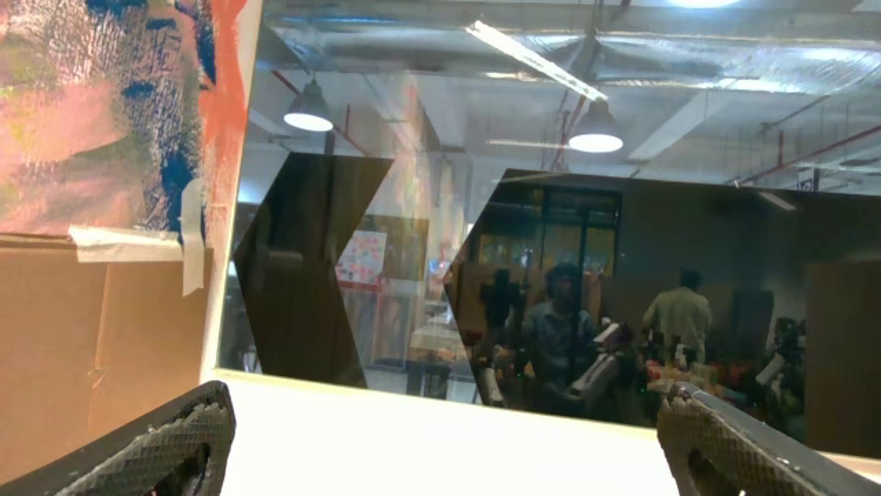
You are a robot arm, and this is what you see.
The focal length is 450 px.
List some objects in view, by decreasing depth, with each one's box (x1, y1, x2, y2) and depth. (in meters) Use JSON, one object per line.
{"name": "glossy black glass panel", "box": [219, 0, 881, 457], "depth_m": 0.774}
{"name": "colorful abstract painting", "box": [0, 0, 248, 237], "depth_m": 0.580}
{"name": "cardboard box", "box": [0, 237, 206, 484], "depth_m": 0.569}

